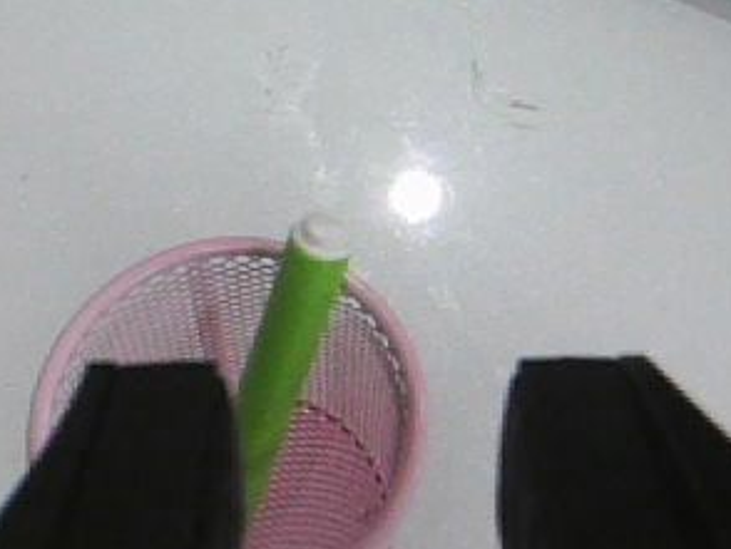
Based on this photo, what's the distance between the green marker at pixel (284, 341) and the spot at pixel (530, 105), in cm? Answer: roughly 18.6 centimeters
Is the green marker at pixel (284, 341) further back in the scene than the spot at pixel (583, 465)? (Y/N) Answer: Y
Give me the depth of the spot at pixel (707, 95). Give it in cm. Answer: Around 44.3 centimeters.
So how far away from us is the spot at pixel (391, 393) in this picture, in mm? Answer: That's 298 millimeters.
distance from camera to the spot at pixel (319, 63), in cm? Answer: 44.7 centimeters, roughly.
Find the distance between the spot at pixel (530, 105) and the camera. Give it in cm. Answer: I'd say 44.0 centimeters.
